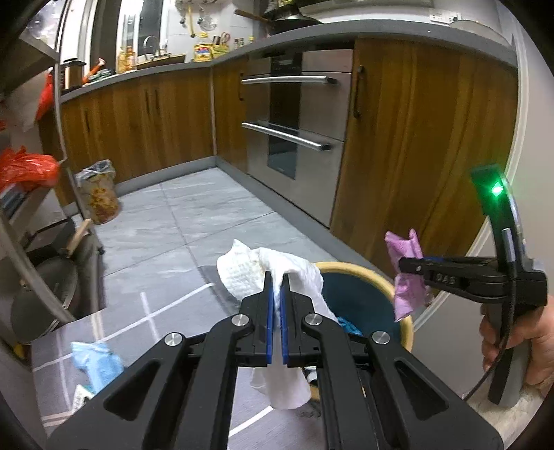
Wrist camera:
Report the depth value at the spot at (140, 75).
81.9 cm
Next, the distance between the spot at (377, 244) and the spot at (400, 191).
18.1 cm
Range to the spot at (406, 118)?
37.9 cm
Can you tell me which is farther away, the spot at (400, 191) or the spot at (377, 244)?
the spot at (377, 244)
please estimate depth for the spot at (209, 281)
39.3 cm
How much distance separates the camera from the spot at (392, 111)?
40.0 cm
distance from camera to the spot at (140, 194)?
118.7 cm
